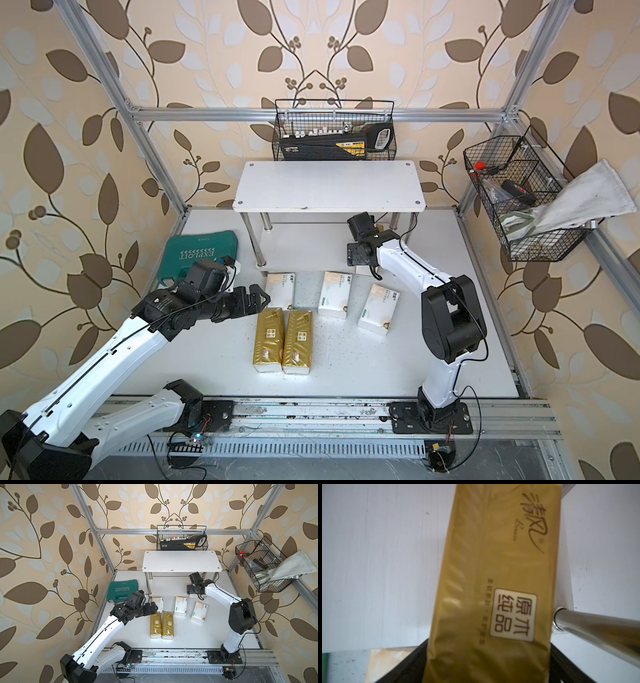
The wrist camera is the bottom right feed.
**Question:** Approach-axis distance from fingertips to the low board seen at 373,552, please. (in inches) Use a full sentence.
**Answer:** Looking down the gripper's axis, the fingertips are behind the low board seen at 373,552 by 3.0 inches.

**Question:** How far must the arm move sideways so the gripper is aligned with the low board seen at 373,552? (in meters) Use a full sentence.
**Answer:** Measured sideways from the fingers, the position of the low board seen at 373,552 is 0.138 meters left.

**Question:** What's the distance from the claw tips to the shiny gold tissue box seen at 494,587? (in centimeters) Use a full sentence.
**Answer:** The shiny gold tissue box seen at 494,587 is located 5.7 centimeters from the end effector's fingertips.

